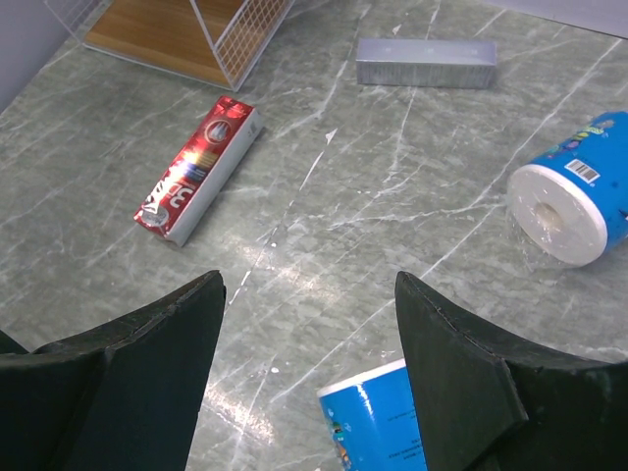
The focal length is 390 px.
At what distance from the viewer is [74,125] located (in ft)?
1.89

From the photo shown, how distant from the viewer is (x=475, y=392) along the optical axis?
0.228 ft

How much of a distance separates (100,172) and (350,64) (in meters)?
0.38

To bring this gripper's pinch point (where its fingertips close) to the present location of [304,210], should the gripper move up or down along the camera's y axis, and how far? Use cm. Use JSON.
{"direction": "up", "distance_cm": 4.7}

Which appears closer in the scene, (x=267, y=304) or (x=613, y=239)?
(x=613, y=239)

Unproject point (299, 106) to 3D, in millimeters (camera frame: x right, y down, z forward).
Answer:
(-29, -174, 528)

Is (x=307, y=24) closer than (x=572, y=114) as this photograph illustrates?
No

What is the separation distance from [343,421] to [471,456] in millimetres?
249

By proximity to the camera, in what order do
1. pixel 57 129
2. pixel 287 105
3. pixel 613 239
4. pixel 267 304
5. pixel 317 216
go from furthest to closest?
pixel 57 129
pixel 287 105
pixel 317 216
pixel 267 304
pixel 613 239

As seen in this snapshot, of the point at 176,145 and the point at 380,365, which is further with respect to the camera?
the point at 176,145

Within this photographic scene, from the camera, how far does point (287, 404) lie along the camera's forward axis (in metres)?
0.40

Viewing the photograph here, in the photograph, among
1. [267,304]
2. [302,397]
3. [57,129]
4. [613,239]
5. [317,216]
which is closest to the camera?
[613,239]

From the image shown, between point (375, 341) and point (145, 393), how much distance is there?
349mm

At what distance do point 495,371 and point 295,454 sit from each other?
383 mm

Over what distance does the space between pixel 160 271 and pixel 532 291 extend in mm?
427

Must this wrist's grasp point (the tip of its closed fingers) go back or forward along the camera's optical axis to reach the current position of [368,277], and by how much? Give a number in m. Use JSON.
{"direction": "forward", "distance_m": 0.286}

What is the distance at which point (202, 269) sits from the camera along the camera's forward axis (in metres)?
0.47

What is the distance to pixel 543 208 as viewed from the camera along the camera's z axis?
0.36 meters

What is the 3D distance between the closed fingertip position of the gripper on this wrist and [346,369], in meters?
0.29

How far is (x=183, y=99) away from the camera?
560 millimetres

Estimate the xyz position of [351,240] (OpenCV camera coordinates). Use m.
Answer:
(0.036, 0.009, 0.452)

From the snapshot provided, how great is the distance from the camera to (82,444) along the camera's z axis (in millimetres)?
67

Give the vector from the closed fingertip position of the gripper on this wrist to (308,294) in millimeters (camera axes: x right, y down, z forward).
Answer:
(-9, 51, 289)

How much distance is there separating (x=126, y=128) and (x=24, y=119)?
7.20 inches

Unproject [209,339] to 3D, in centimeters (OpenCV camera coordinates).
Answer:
(-3.8, 3.6, 13.0)

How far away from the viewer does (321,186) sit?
481mm

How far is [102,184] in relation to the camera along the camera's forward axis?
53.0 cm
